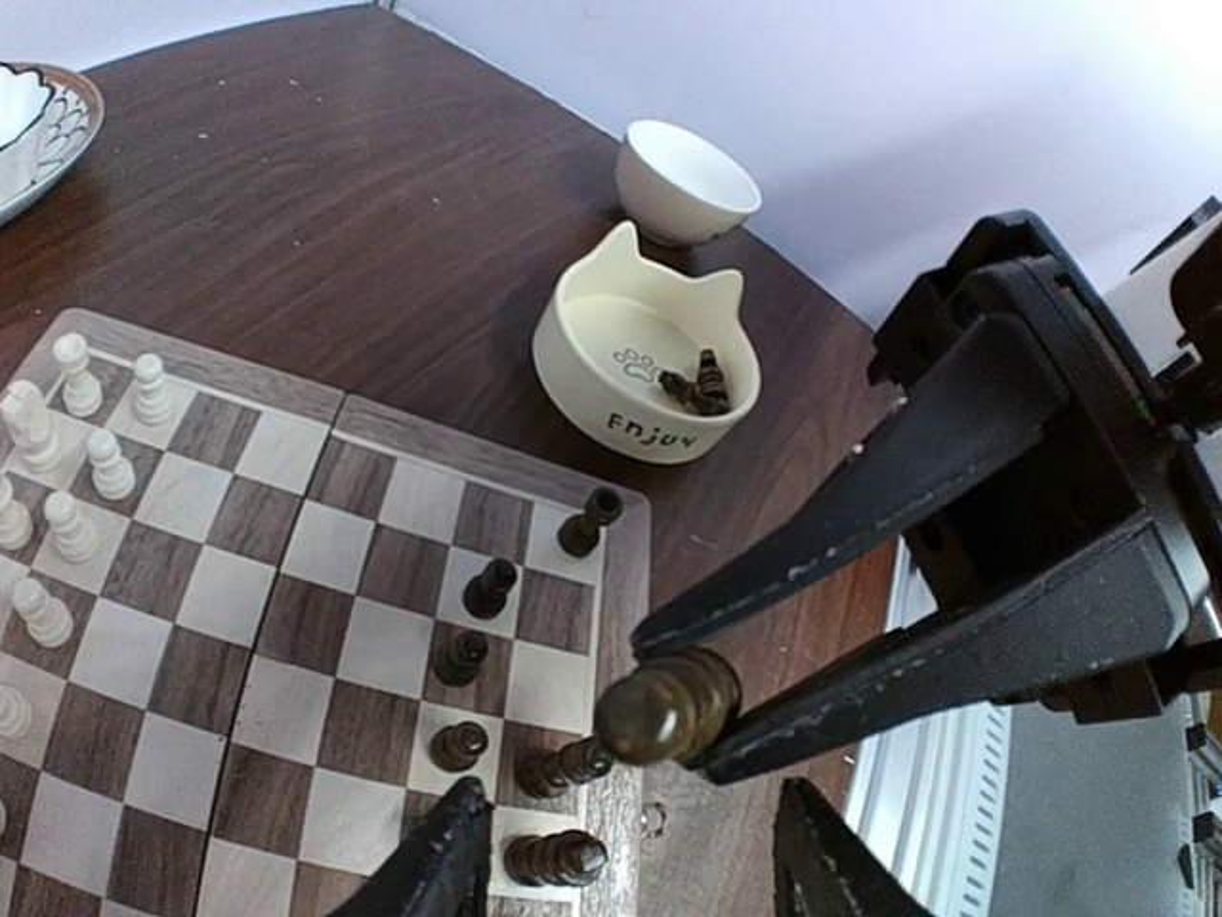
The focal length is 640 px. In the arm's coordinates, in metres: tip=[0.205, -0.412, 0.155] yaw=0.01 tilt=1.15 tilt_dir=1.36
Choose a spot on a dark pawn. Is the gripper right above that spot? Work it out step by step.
Dark pawn: pixel (569, 858)
Spot straight below the gripper: (459, 858)
Offset right in the picture ≈ 0.015 m
Offset up in the picture ≈ -0.002 m
Picture right, in the arm's axes = (cos(yaw), sin(yaw)) = (cos(0.01), sin(0.01)) = (1.000, 0.010)
Picture up, in the arm's axes = (-sin(yaw), cos(yaw)) = (-0.010, 1.000)
Move = offset right × picture right + offset up × picture up = 0.015 × (1.000, 0.010) + (-0.002) × (-0.010, 1.000) = (0.015, -0.002) m
Goal = tip + move = (0.205, -0.412) + (0.015, -0.002) = (0.220, -0.414) m
Distance to move = √(0.015² + (-0.002)²) = 0.015 m
Lined up (within 0.02 m)? 0.015 < 0.02, so yes
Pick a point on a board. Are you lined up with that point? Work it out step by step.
Board: pixel (239, 705)
Spot straight below the gripper: (459, 858)
Offset right in the picture ≈ -0.082 m
Offset up in the picture ≈ 0.032 m
Picture right, in the arm's axes = (cos(yaw), sin(yaw)) = (cos(0.01), sin(0.01)) = (1.000, 0.010)
Picture up, in the arm's axes = (-sin(yaw), cos(yaw)) = (-0.010, 1.000)
Move = offset right × picture right + offset up × picture up = -0.082 × (1.000, 0.010) + 0.032 × (-0.010, 1.000) = (-0.082, 0.031) m
Goal = tip + move = (0.205, -0.412) + (-0.082, 0.031) = (0.123, -0.381) m
Distance to move = √((-0.082)² + 0.031²) = 0.088 m
Lined up (within 0.02 m)? 0.088 ≥ 0.02, so no
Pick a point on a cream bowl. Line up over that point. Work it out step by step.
Cream bowl: pixel (684, 191)
Spot straight below the gripper: (459, 858)
Offset right in the picture ≈ 0.070 m
Offset up in the picture ≈ 0.392 m
Picture right, in the arm's axes = (cos(yaw), sin(yaw)) = (cos(0.01), sin(0.01)) = (1.000, 0.010)
Picture up, in the arm's axes = (-sin(yaw), cos(yaw)) = (-0.010, 1.000)
Move = offset right × picture right + offset up × picture up = 0.070 × (1.000, 0.010) + 0.392 × (-0.010, 1.000) = (0.066, 0.393) m
Goal = tip + move = (0.205, -0.412) + (0.066, 0.393) = (0.271, -0.019) m
Distance to move = √(0.066² + 0.393²) = 0.399 m
Lined up before the move (within 0.02 m)? 0.399 ≥ 0.02, so no
